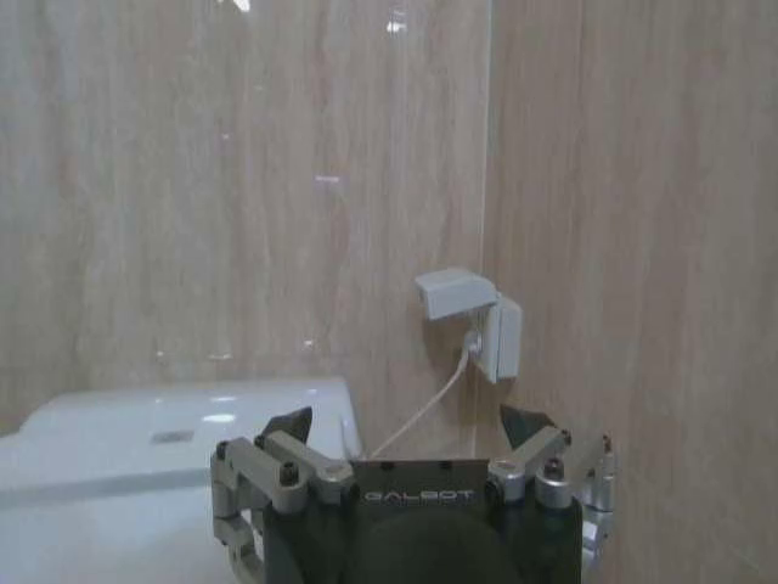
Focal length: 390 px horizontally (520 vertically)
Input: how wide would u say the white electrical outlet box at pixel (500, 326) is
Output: 6.1 centimeters
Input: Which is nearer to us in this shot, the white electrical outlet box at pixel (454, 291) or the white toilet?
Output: the white toilet
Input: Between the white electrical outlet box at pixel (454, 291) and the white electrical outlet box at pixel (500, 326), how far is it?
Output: 8.7 centimeters
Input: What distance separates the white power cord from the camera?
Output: 64.2 centimeters
